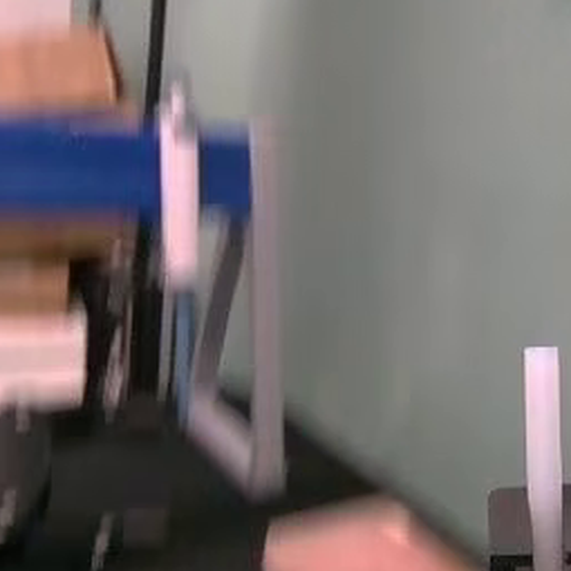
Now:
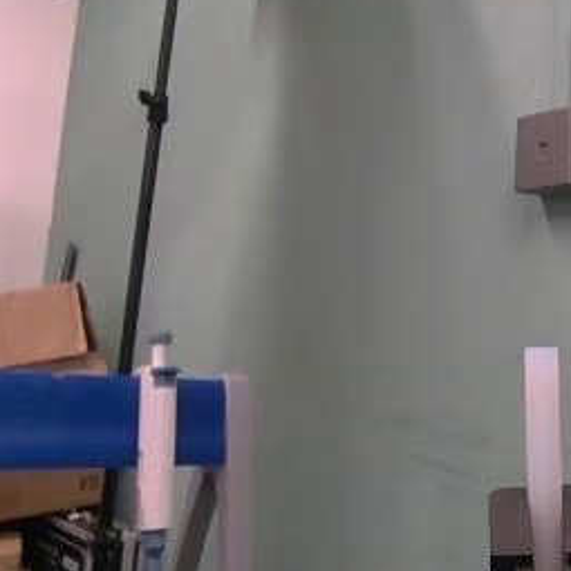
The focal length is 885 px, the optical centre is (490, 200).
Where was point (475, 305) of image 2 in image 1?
[512, 66]
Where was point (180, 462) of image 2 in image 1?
[206, 217]
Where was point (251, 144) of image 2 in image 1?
out of view
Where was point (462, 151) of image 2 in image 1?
out of view
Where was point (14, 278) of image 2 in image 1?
[41, 15]
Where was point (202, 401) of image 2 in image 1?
[226, 158]
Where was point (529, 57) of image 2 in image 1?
out of view
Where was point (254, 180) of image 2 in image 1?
out of view
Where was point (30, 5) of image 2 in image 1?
out of view
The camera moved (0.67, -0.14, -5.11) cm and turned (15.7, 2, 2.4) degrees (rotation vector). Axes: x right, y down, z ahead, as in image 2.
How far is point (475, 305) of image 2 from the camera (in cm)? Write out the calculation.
Match in image 1: (512, 66)
Lens distortion: small
Without the rotation = (512, 66) rotated by (-15.7, -2, -2.4) degrees = (480, 310)
Parallax in x = 480 - 475 = 5 px, too small to triangulate
Estimated depth ≈ 106.8 cm
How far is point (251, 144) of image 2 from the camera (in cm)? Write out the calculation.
Match in image 1: out of view, so can't triangulate
Estimated depth ≈ 159.6 cm
